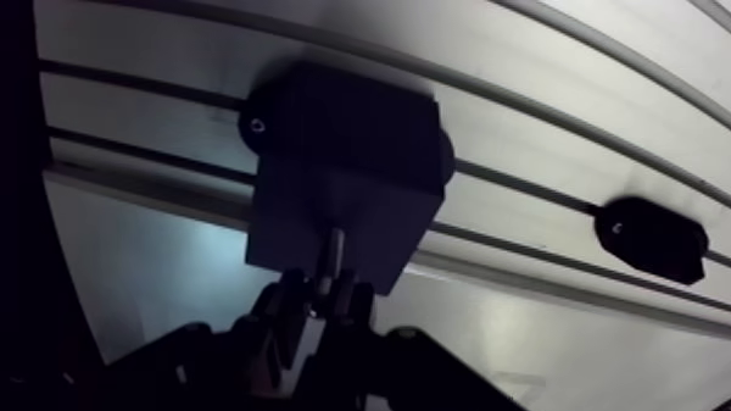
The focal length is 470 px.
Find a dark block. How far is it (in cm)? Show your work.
Pixel: (351, 144)
Opposite edges: (259, 159), (442, 200)
Size in pixels = sqrt((442 - 259)^2 + (200 - 159)^2) = 188 px
Physical size ≈ 7.4 cm
Depth = focal length * physical size / size in pixels = 470 * 7.4 / 188 = 18.5 cm
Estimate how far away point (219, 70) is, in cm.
21.6
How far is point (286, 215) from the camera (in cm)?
19.4
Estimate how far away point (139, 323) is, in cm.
36.8
